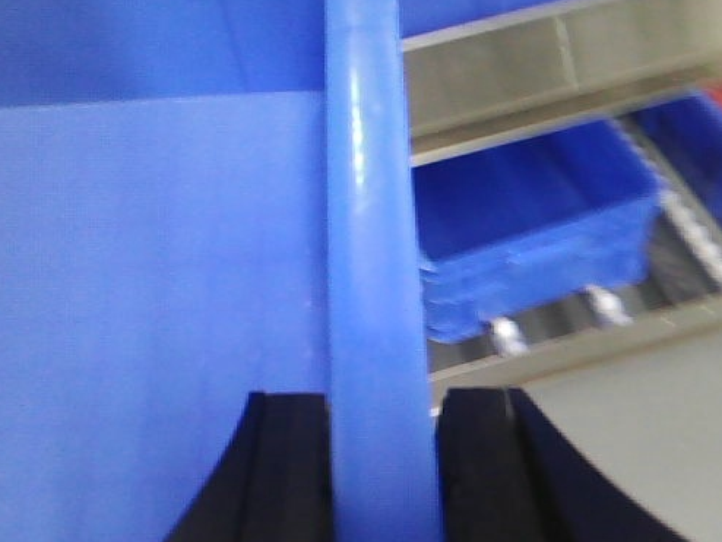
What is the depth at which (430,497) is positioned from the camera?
0.104 m

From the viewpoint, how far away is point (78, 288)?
29.8 centimetres

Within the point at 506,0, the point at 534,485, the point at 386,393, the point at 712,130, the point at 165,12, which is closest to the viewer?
the point at 534,485

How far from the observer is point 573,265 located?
90.1 centimetres

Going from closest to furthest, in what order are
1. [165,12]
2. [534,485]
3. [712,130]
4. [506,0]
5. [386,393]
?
[534,485] → [386,393] → [165,12] → [506,0] → [712,130]

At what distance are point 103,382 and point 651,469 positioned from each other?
0.990 metres

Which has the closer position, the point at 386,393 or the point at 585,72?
the point at 386,393

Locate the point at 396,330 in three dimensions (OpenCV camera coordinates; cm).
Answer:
(0.6, 1.1, 12.9)

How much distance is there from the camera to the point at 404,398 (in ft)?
0.384

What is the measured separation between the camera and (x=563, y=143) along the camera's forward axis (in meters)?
0.951

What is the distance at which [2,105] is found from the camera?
1.083 feet

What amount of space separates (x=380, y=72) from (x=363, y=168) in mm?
31

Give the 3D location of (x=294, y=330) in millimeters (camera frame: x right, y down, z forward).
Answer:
(-26, 23, 280)

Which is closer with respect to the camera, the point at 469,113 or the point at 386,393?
the point at 386,393

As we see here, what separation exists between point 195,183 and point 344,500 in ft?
0.737

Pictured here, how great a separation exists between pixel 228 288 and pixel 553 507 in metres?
0.220

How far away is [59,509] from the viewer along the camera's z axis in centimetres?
26.2

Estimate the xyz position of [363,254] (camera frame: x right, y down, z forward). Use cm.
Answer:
(0.0, -0.3, 13.8)

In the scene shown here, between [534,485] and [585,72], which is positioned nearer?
[534,485]

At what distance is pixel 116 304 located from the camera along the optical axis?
0.294m

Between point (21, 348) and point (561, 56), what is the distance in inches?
13.82

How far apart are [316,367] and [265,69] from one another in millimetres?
132

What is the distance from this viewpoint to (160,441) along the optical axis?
268mm
